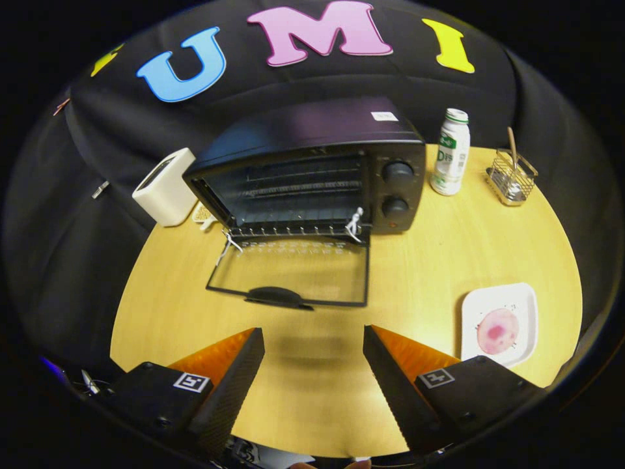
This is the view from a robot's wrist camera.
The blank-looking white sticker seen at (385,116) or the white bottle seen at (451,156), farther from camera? Looks like the white bottle.
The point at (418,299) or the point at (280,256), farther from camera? Looks like the point at (280,256).
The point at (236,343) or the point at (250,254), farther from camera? Looks like the point at (250,254).
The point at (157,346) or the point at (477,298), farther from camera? Looks like the point at (157,346).
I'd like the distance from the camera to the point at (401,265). The point at (401,265) sits about 12.2 in away.
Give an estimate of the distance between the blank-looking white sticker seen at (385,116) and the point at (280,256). Estimated: 12.4 in.
